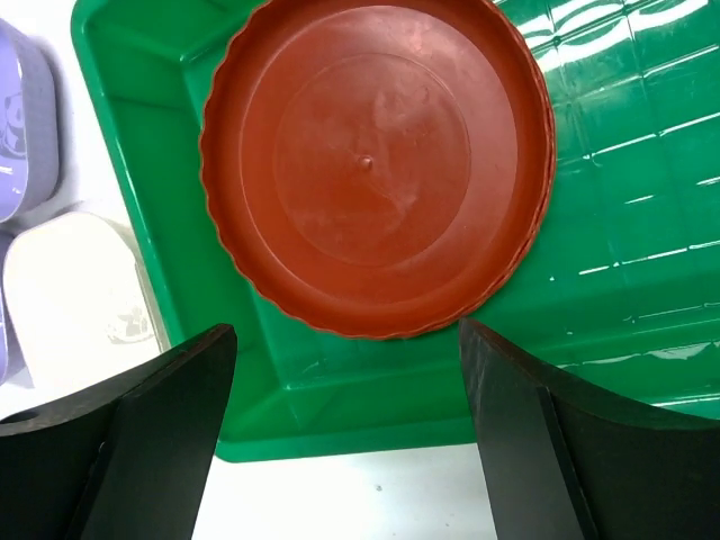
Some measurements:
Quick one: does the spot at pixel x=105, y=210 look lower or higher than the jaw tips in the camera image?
In the camera image, the spot at pixel x=105, y=210 appears higher than the jaw tips.
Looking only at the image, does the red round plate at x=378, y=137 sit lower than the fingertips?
No.
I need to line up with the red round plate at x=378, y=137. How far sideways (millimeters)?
14 mm to the right.
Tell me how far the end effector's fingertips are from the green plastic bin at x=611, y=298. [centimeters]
12.8 cm away.
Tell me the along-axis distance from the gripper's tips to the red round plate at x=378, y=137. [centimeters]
That'd be 11.4 cm.
